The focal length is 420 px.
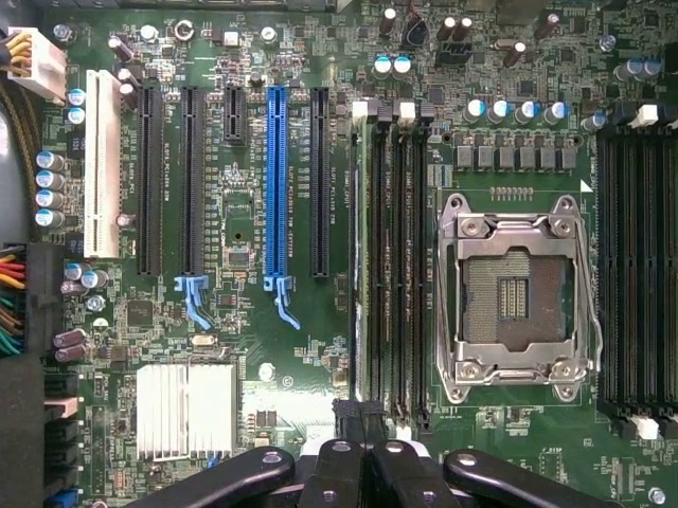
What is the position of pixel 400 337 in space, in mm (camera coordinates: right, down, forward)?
(31, 38, 205)

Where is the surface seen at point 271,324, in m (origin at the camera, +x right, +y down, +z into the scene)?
(-0.033, 0.032, 0.205)

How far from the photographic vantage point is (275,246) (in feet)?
0.65

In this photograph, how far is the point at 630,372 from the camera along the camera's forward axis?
207 millimetres

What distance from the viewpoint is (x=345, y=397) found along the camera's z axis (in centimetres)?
20.6

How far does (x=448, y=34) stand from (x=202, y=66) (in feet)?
0.40

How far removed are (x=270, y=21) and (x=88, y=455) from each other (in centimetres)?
23.3

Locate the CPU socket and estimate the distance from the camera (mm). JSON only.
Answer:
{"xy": [514, 296], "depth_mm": 206}

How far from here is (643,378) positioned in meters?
0.21

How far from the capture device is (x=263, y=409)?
0.20 m

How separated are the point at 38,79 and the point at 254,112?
96mm

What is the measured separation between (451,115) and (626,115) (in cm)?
8.0

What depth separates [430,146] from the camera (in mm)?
209

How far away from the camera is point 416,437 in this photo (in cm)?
19.4

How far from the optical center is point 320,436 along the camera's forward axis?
0.673 ft
